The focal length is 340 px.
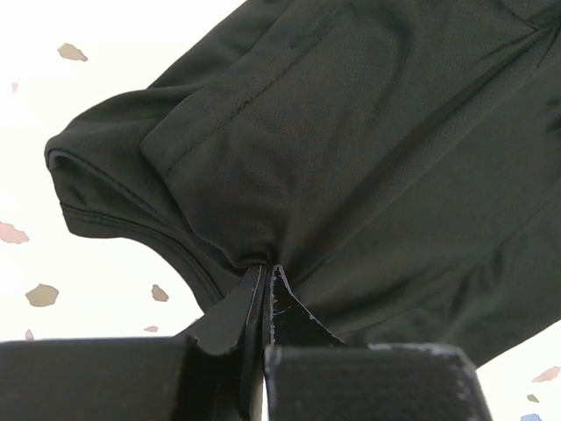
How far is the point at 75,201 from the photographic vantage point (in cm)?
15.7

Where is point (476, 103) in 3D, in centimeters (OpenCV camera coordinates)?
(8.6, -4.9, 15.3)

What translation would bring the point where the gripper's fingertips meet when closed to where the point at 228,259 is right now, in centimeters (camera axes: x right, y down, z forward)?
(-2.0, -0.2, 1.8)

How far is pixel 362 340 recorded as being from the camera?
0.645 feet

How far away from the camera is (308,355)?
0.03 m

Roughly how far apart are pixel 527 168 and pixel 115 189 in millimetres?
201

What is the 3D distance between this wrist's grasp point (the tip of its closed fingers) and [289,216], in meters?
0.03

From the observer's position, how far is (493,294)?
7.64 inches

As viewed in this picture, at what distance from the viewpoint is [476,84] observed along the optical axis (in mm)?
153

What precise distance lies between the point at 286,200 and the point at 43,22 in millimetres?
128

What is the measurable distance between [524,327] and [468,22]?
0.571 ft

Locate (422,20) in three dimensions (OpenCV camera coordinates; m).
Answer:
(0.056, -0.079, 0.139)

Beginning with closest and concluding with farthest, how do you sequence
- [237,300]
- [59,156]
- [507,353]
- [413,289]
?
[237,300], [59,156], [413,289], [507,353]

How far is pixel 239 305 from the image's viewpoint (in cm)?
9.5

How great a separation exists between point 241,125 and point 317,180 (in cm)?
4.2

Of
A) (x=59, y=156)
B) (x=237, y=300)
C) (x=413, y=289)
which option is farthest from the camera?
(x=413, y=289)

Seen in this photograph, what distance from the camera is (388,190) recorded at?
0.530 feet

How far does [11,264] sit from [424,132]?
224 millimetres

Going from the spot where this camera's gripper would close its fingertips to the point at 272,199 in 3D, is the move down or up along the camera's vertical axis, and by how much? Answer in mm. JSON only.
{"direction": "up", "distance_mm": 31}

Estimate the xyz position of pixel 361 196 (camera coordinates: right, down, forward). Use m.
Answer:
(0.036, -0.008, 0.164)

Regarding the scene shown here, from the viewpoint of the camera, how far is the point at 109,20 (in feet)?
0.47

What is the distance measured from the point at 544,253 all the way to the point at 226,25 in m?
0.20

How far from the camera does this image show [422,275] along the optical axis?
186 millimetres

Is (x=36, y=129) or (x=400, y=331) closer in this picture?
(x=36, y=129)

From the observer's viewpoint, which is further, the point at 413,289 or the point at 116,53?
the point at 413,289

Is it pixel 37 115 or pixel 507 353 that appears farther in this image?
pixel 507 353

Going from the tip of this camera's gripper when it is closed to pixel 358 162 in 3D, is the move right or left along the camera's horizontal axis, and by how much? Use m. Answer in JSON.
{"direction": "right", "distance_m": 0.042}
